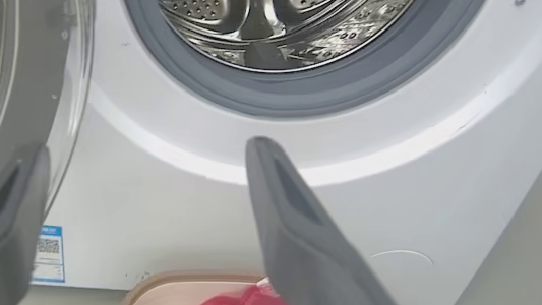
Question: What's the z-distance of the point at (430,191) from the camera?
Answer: That's 0.61 m.

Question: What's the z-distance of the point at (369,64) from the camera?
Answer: That's 0.53 m.

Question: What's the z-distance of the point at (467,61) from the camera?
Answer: That's 0.53 m.

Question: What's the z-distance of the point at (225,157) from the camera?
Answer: That's 0.56 m.

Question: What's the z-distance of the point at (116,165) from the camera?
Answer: That's 0.53 m.

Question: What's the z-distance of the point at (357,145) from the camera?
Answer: That's 0.58 m.

